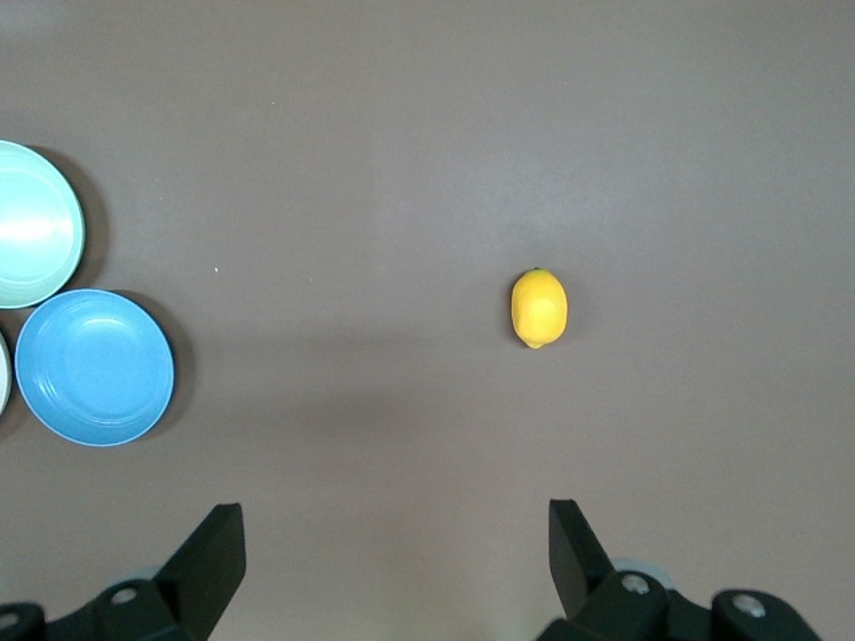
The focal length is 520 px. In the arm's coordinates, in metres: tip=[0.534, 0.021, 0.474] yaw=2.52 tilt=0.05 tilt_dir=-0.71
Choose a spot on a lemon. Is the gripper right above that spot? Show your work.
Lemon: at (539, 299)
Going straight down, the gripper lands at: (438, 328)
Gap right in the picture ≈ 0.112 m
Gap up in the picture ≈ 0.038 m
Picture right, in the arm's axes = (cos(yaw), sin(yaw)) = (cos(2.52), sin(2.52)) = (-0.813, 0.582)
Picture up, in the arm's axes = (-sin(yaw), cos(yaw)) = (-0.582, -0.813)
Move = gap right × picture right + gap up × picture up = 0.112 × (-0.813, 0.582) + 0.038 × (-0.582, -0.813) = (-0.113, 0.034) m
Target = tip + move = (0.534, 0.021) + (-0.113, 0.034) = (0.421, 0.055) m
Length of the move = √((-0.113)² + 0.034²) = 0.118 m
Lined up (within 0.02 m)? 0.118 ≥ 0.02, so no
